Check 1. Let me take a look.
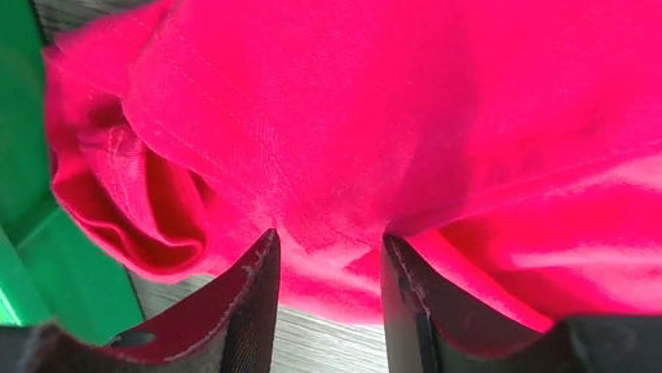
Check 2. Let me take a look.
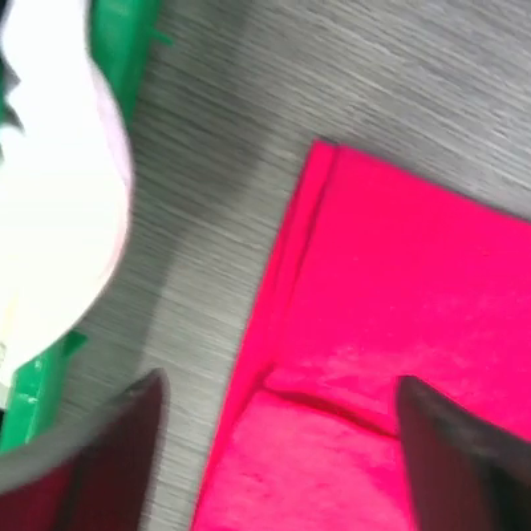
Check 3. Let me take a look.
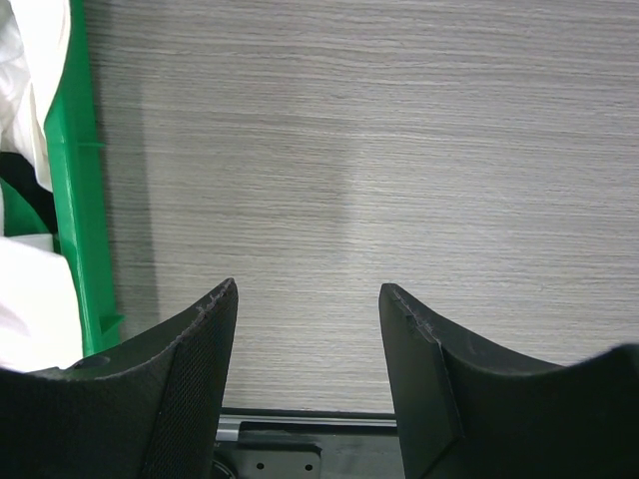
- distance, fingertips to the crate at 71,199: 0.157 m
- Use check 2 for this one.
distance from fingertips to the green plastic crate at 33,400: 0.091 m
